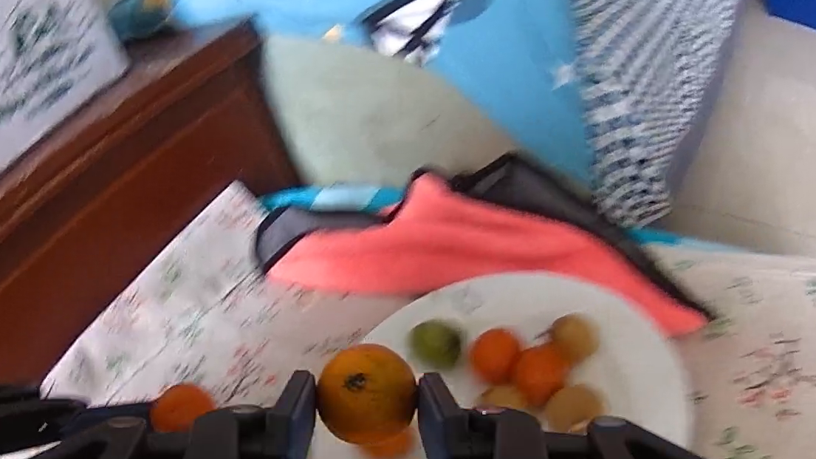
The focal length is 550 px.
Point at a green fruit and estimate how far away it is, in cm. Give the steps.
Position in the image: (434, 340)
Edges: (408, 336), (461, 351)
Span in the image = sqrt((461 - 408)**2 + (351 - 336)**2) = 55 px
Real span ~ 3.3 cm
Distance = focal length * real span / span in the image = 550 * 3.3 / 55 = 33.0 cm
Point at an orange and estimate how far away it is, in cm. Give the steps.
Position in the image: (495, 350)
Edges: (482, 379), (505, 328)
Span in the image = sqrt((505 - 482)**2 + (379 - 328)**2) = 56 px
Real span ~ 3.1 cm
Distance = focal length * real span / span in the image = 550 * 3.1 / 56 = 30.4 cm
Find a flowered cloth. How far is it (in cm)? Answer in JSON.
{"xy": [811, 383], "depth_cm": 22.3}
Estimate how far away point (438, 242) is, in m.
0.379
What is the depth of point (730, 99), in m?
0.992
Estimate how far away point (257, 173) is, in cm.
55.5
